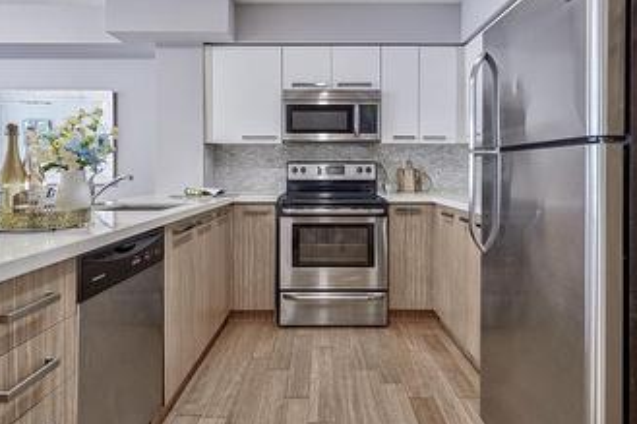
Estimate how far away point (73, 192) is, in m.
1.795
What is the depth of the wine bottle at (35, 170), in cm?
184.4
